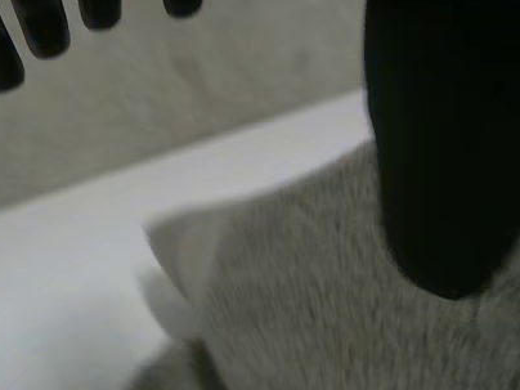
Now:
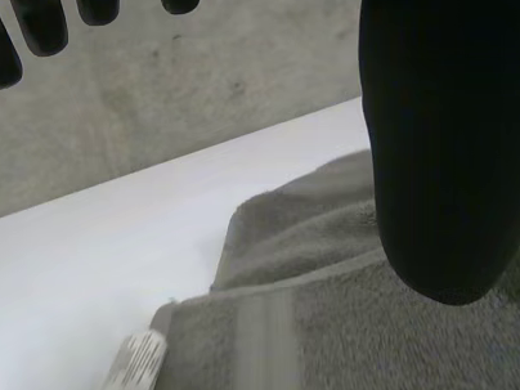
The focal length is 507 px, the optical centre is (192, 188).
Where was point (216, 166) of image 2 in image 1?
[289, 136]
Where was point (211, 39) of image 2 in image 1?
[280, 6]
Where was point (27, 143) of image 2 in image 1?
[97, 111]
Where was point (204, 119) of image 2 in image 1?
[269, 89]
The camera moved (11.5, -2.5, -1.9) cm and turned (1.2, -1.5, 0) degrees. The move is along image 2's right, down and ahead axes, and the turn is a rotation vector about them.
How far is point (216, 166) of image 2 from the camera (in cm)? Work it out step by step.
Match in image 1: (289, 136)
Lens distortion: small
Corrected for the turn = (289, 136) rotated by (-1.2, 1.5, 0) degrees = (303, 146)
Disparity in x = 303 − 216 = 87 px
Pixels from centre = 303 − 192 = 111 px
Depth = (focal length × move right − pixels from centre × move ahead) / disparity = (507 × 11.5 − 111 × (-1.9)) / 87 = (5830.5 − (-210.9)) / 87 = 6041.4 / 87 = 69.4 cm
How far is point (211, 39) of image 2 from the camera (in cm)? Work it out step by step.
Match in image 1: (280, 6)
Lens distortion: small
Corrected for the turn = (280, 6) rotated by (-1.2, 1.5, 0) degrees = (293, 17)
Disparity in x = 293 − 211 = 82 px
Pixels from centre = 293 − 192 = 101 px
Depth = (focal length × move right − pixels from centre × move ahead) / disparity = (507 × 11.5 − 101 × (-1.9)) / 82 = (5830.5 − (-191.9)) / 82 = 6022.4 / 82 = 73.4 cm
